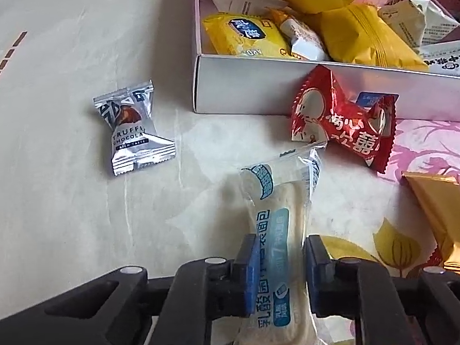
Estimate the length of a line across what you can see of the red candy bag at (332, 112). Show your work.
Physical span ≈ 6.7 cm
Endpoints: (295, 98), (394, 135)
Span in pixels = √((394 - 295)² + (135 - 98)²) = 106 px
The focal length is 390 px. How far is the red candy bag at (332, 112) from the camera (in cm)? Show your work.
Depth = focal length · physical span / span in pixels = 390 · 6.7 / 106 = 24.7 cm
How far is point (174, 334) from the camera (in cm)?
6.6
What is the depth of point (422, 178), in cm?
24.4
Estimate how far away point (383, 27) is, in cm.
28.6
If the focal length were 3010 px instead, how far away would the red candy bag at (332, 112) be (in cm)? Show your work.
Depth = focal length · physical span / span in pixels = 3010 · 6.7 / 106 = 190.3 cm
